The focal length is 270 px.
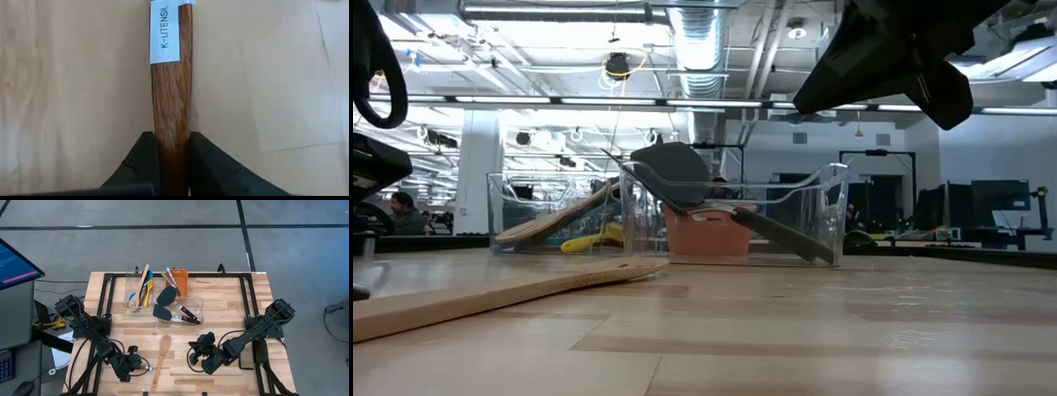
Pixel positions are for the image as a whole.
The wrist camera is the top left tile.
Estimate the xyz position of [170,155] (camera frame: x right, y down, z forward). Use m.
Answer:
(-0.001, 0.018, 0.082)

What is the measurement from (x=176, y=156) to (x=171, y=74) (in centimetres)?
3.2

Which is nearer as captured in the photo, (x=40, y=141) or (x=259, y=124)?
(x=40, y=141)

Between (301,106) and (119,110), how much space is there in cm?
8.8

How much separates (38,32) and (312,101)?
0.133 meters

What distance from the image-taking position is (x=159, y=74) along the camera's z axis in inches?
4.12

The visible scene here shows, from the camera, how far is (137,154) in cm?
8.2

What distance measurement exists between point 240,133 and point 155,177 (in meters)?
0.066

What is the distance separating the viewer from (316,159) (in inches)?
5.12

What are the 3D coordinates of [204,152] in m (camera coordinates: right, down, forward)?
(0.009, 0.017, 0.085)

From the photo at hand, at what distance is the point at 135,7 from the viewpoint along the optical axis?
12.5 cm

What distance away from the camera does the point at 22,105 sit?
0.106m

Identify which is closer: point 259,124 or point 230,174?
point 230,174

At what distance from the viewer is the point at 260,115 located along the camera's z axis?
128 millimetres

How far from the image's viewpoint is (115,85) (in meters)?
0.116

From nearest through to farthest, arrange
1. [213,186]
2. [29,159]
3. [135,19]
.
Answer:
[213,186], [29,159], [135,19]

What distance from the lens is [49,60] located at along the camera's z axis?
11.2cm
